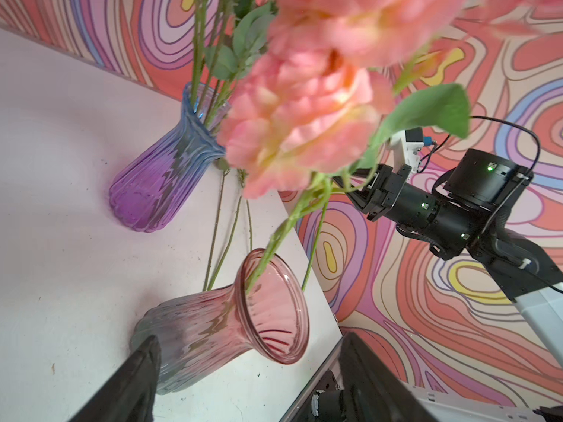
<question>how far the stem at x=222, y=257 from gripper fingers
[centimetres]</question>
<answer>42.0 cm from the fingertips.</answer>
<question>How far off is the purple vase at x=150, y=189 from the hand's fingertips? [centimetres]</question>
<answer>I'd put it at 30.2 cm.</answer>
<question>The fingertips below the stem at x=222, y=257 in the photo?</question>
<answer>Yes.</answer>
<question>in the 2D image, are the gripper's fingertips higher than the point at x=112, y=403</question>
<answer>Yes.</answer>
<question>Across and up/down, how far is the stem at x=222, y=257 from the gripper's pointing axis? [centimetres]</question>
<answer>In the gripper's frame, pointing the fingers straight at the stem at x=222, y=257 calls for a shift of 4.8 cm left and 22.4 cm down.</answer>
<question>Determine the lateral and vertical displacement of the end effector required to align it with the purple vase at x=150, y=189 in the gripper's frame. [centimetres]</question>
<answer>Move the gripper 13.4 cm left and 4.8 cm down.</answer>
